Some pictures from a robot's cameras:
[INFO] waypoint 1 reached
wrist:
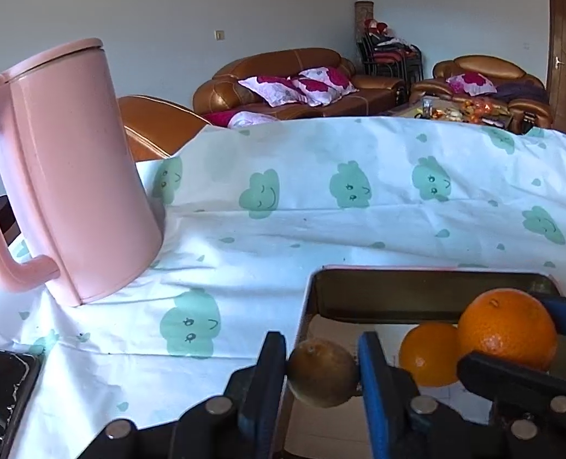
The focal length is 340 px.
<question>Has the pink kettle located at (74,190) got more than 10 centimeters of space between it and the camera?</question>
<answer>yep</answer>
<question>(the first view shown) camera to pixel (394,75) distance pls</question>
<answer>362.4 centimeters</answer>
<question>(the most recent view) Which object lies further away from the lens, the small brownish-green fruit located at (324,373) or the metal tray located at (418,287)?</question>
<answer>the metal tray</answer>
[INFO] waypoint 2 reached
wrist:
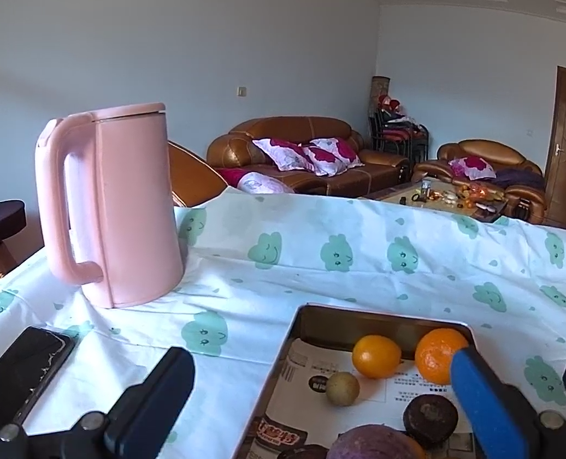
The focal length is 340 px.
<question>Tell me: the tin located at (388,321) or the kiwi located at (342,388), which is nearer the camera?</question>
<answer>the kiwi</answer>
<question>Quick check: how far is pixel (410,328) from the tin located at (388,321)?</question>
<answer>2.0 centimeters</answer>
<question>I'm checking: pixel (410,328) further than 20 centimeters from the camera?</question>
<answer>yep</answer>
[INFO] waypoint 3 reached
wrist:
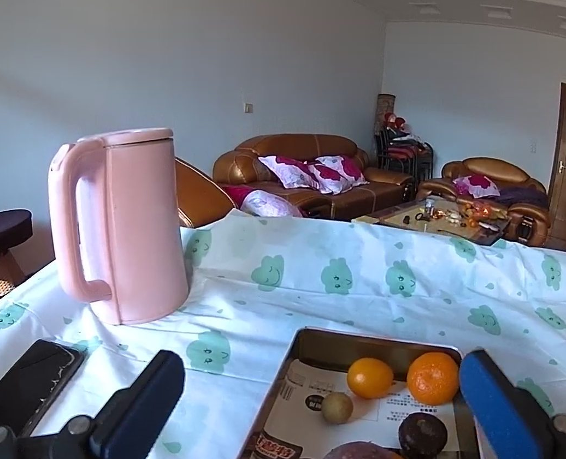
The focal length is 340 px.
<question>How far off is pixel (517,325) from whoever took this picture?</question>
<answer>34.4 centimeters</answer>
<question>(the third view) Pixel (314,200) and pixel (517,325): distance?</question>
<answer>212.6 centimeters</answer>
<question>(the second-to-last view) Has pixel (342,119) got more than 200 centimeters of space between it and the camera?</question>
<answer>yep</answer>
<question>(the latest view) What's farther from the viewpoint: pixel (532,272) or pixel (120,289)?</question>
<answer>pixel (532,272)</answer>
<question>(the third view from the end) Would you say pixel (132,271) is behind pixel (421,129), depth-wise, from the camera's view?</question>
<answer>nope</answer>
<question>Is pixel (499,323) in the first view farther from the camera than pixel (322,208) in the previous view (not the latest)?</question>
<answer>nope</answer>
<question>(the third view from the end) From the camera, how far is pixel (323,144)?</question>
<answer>37.4 centimeters</answer>
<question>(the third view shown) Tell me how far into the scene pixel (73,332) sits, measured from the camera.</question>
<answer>32.6 centimeters</answer>
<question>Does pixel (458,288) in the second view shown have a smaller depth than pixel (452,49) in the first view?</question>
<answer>yep</answer>
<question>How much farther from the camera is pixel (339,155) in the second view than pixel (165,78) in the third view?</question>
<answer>81.8 centimeters</answer>
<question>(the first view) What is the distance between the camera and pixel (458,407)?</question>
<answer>13.9 centimeters</answer>
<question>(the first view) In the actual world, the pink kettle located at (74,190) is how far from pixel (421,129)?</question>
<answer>36.7 centimeters</answer>
